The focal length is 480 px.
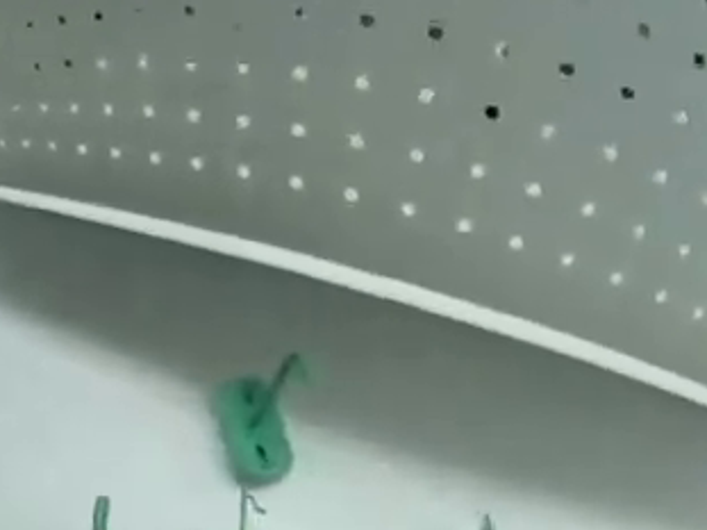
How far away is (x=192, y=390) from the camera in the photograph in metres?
0.18

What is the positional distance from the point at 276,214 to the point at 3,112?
192mm

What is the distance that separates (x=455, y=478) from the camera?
0.534 ft

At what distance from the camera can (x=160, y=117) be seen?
8.42 inches

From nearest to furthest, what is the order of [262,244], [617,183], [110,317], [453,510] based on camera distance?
[453,510] < [617,183] < [110,317] < [262,244]

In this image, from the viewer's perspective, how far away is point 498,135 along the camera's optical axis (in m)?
0.18

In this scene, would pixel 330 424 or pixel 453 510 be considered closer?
pixel 453 510

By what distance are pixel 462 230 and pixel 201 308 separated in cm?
12.4

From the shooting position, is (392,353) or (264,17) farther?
(392,353)

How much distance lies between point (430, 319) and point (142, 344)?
0.13 meters

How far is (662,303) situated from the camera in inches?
7.61

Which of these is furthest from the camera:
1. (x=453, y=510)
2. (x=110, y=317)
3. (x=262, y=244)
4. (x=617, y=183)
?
(x=262, y=244)

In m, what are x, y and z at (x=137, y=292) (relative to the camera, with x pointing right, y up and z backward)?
(-0.104, -0.012, -0.218)

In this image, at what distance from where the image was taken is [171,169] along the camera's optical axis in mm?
231

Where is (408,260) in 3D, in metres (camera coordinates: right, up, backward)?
(0.026, 0.002, -0.225)

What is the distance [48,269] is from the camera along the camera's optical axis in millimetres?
223

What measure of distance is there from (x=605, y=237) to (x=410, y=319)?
0.10 meters

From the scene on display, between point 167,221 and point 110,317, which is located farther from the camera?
point 167,221

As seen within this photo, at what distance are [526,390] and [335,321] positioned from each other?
9.3 centimetres

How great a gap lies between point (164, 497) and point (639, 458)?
201 mm

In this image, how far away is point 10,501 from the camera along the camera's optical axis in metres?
0.12

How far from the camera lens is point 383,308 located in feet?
0.76

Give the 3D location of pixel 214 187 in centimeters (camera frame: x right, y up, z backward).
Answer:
(-6.7, 3.9, -23.0)
